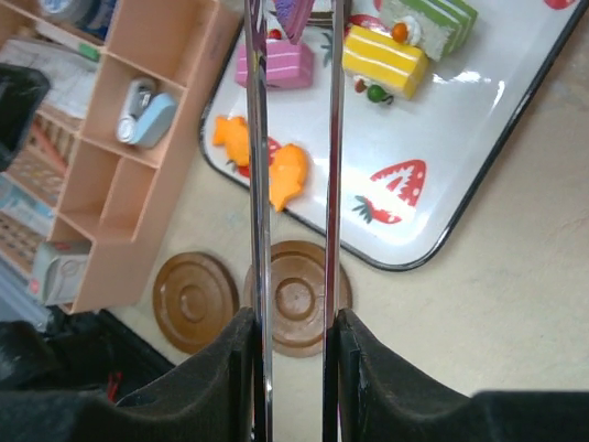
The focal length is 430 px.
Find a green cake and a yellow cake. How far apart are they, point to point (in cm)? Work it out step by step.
Green cake: at (445, 21), depth ≈ 30.5 cm
Yellow cake: at (394, 65), depth ≈ 33.2 cm
Gap across the image ≈ 3.6 cm
Depth gap = 33.2 - 30.5 = 2.7 cm
Straight-line distance = √(gap across the image² + depth gap²) = √(3.6² + 2.7²) = 4.5 cm
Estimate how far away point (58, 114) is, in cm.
46.5
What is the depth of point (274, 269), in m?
0.414
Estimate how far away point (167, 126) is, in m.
0.429
